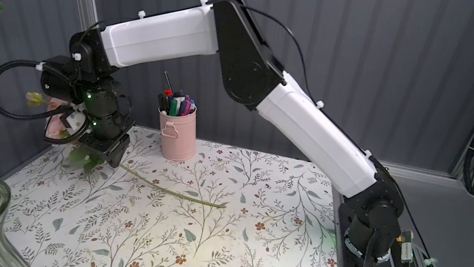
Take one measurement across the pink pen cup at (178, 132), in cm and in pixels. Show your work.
Actual size ≈ 10.9 cm
Edge pixels: (178, 116), (180, 160)
Size in pixels = √((180 - 178)² + (160 - 116)²) = 44 px
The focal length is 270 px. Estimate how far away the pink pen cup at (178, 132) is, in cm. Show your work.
Distance from the camera = focal length · actual size / size in pixels = 270 · 10.9 / 44 = 66.9 cm
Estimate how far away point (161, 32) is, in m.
0.371
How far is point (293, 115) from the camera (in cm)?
36.7
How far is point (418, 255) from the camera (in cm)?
47.0
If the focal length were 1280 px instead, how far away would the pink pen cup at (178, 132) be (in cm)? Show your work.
Distance from the camera = focal length · actual size / size in pixels = 1280 · 10.9 / 44 = 317.1 cm
